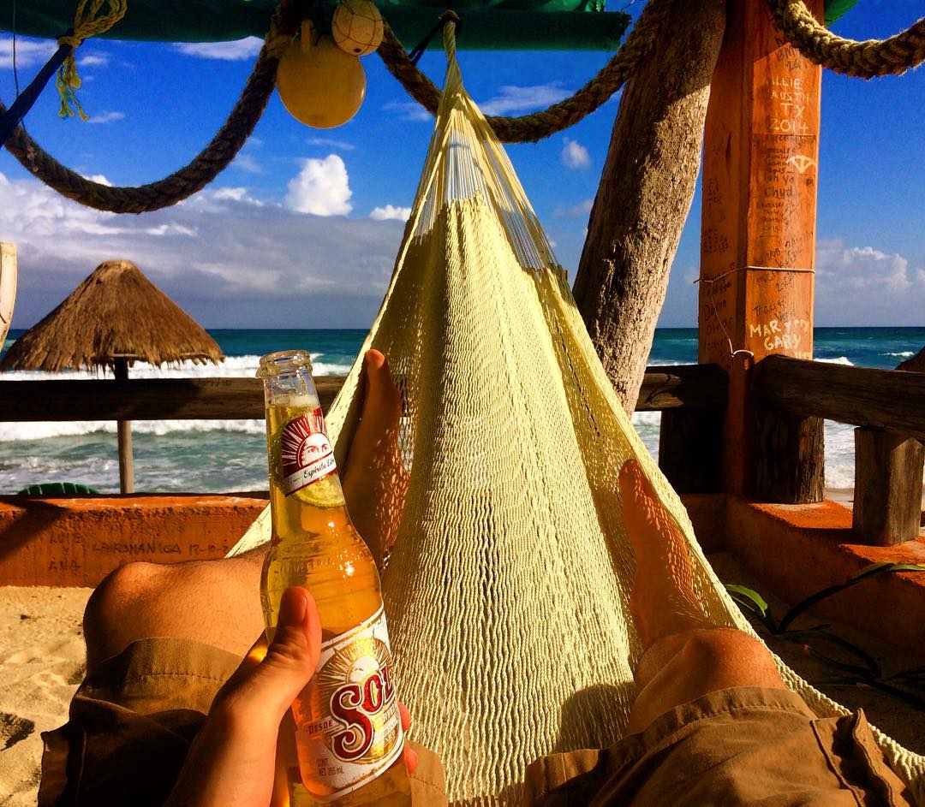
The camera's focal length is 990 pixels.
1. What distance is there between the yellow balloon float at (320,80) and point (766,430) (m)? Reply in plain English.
Straight line: 1.63 meters.
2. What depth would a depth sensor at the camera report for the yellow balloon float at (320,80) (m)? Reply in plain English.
I'd estimate 2.56 meters.
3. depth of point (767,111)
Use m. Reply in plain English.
Looks like 2.88 meters.
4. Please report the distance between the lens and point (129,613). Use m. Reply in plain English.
About 1.56 meters from the camera.
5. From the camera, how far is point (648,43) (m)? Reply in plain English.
Depth: 2.39 meters.
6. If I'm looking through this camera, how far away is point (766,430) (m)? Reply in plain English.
That's 2.99 meters.
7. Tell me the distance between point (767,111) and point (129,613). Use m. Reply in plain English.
roughly 2.26 meters
